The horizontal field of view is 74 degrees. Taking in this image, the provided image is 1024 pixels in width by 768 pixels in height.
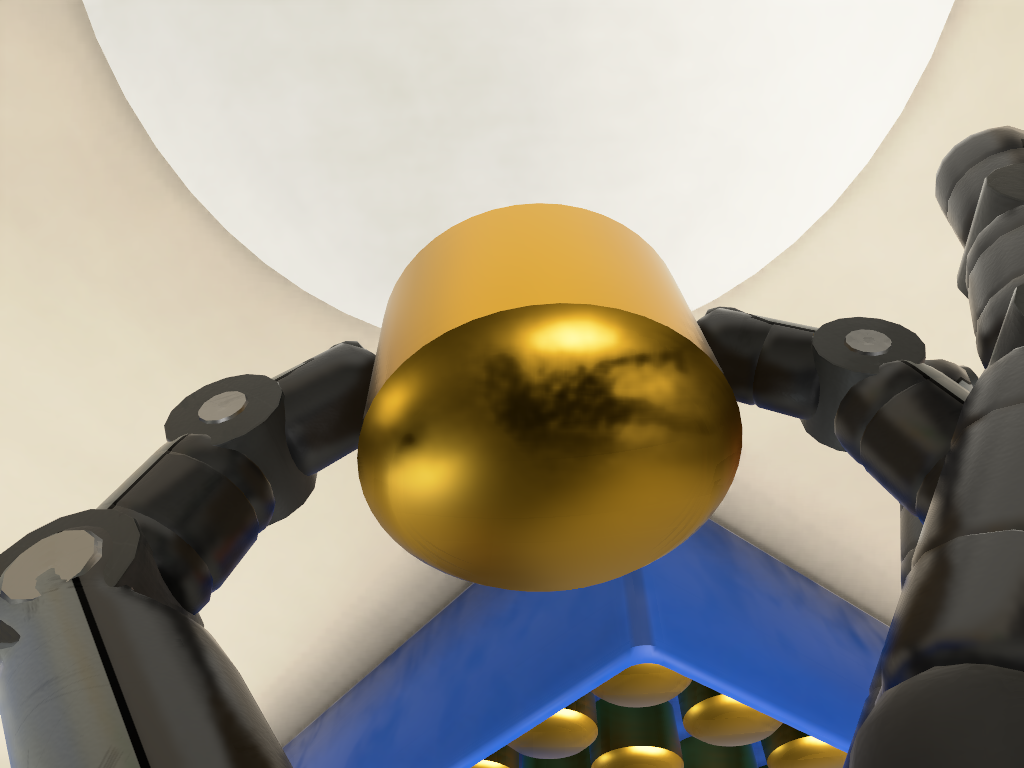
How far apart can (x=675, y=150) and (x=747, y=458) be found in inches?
6.49

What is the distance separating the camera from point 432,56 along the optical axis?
0.685ft

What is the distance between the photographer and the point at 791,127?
0.724 ft

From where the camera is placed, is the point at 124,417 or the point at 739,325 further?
the point at 124,417

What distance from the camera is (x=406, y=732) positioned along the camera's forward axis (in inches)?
13.96

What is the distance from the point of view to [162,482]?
98 millimetres

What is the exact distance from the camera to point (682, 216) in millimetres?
239

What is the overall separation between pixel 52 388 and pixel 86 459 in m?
0.043

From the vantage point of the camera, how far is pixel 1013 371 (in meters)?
0.064

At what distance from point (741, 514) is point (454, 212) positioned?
221mm

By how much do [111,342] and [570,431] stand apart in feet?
0.881

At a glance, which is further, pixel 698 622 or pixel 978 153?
pixel 698 622

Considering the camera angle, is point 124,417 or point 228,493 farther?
point 124,417

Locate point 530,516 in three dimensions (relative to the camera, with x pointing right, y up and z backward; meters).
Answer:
(0.003, -0.020, -0.103)

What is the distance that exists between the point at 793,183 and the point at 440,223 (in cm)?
12.3

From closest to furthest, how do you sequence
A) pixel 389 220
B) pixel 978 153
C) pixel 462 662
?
pixel 978 153
pixel 389 220
pixel 462 662

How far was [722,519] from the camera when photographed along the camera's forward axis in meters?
0.354

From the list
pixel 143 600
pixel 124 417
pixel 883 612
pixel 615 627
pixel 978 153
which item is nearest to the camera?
pixel 143 600

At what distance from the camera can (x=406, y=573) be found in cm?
38.2

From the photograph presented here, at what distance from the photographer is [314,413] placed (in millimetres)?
115

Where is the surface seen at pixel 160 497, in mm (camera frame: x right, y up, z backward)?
(-50, -16, -96)

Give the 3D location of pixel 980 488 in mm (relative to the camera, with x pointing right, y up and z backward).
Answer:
(37, -8, -53)

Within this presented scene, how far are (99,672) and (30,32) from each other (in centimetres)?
23.6
